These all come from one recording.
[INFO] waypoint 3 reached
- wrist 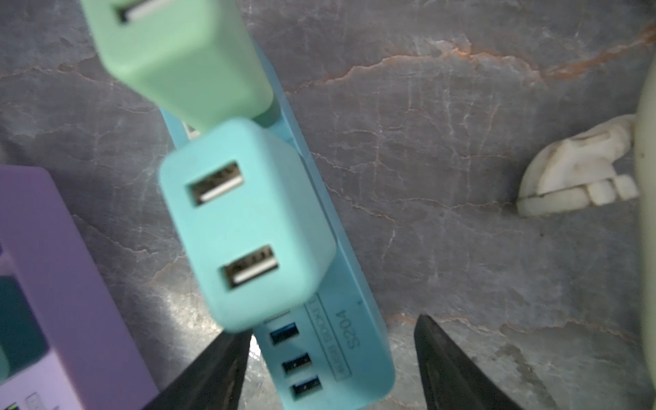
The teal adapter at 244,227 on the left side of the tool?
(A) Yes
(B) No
A
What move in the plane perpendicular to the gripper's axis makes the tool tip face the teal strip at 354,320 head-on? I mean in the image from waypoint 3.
0.011 m right, 0.005 m up
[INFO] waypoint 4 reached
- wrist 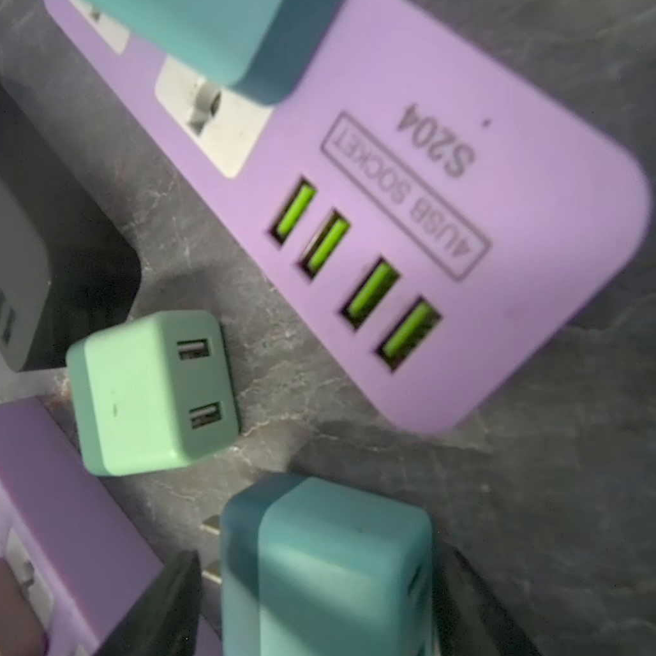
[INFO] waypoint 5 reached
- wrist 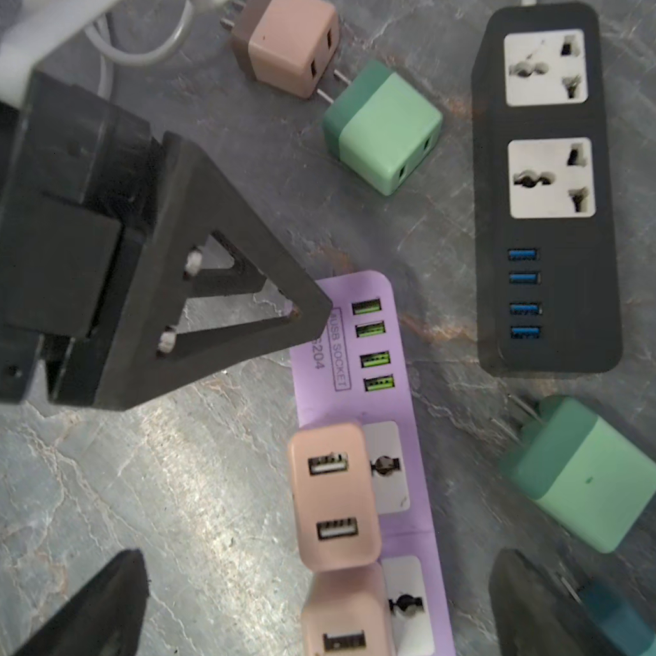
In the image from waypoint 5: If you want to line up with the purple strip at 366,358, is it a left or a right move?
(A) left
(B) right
B
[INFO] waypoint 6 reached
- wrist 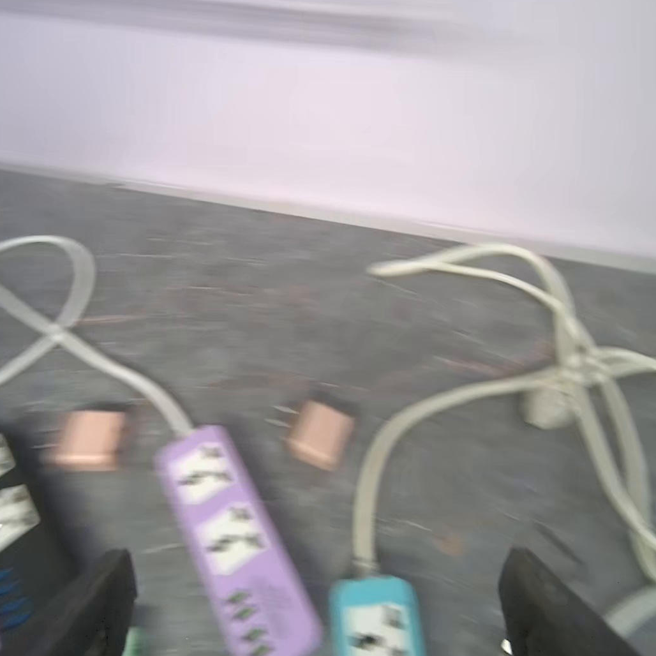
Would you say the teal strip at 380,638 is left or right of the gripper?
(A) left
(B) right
B
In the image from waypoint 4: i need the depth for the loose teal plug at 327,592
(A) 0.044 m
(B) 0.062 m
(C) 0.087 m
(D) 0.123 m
C
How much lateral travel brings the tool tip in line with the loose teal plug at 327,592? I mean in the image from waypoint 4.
0.004 m right
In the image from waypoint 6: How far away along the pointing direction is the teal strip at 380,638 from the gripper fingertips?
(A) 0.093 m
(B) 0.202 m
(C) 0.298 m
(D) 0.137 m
A
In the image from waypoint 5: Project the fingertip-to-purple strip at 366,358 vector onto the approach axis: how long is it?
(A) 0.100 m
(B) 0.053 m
A
